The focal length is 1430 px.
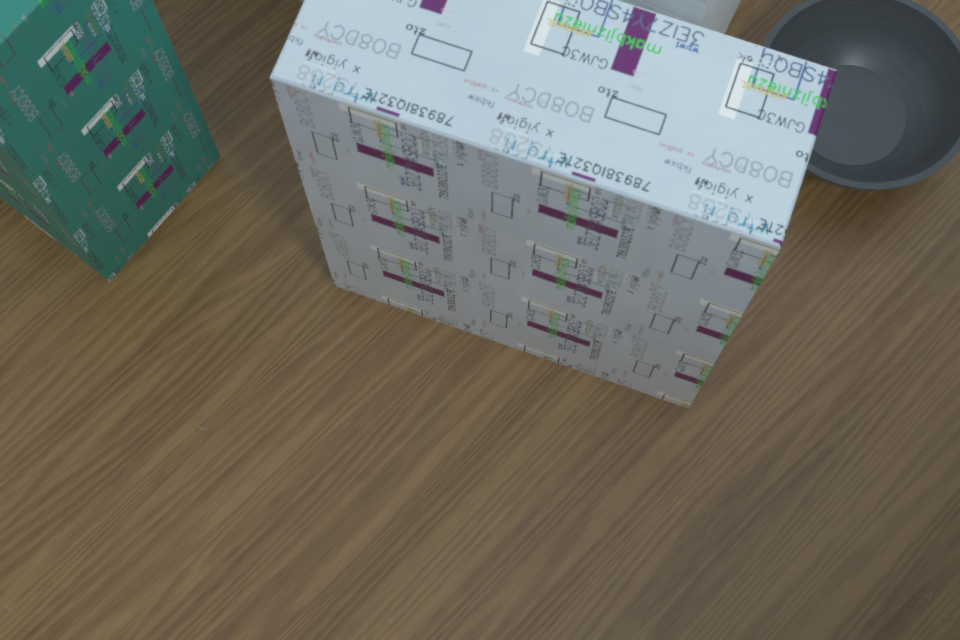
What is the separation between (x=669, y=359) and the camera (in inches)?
21.56

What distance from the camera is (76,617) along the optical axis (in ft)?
1.892

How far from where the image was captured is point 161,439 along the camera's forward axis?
59.8 cm

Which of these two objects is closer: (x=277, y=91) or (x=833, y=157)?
(x=277, y=91)

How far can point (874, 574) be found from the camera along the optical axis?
0.581 metres

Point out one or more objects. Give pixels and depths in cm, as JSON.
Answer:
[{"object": "box", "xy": [551, 172], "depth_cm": 42.1}]

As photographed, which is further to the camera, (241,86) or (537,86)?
(241,86)

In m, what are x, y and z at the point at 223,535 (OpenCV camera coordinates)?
(-0.105, 0.088, 0.586)

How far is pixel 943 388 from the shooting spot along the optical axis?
0.604m

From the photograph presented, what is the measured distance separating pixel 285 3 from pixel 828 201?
0.263 metres

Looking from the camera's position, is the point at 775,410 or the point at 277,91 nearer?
the point at 277,91

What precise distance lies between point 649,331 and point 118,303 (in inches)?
9.32

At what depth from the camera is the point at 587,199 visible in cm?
43.1

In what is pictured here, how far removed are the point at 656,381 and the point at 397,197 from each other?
0.152 metres

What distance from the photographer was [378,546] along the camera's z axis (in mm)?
585

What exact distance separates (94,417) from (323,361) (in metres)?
0.099

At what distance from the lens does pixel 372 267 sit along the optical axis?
0.573 metres

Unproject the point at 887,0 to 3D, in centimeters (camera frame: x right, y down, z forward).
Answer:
(17.8, -14.0, 62.5)
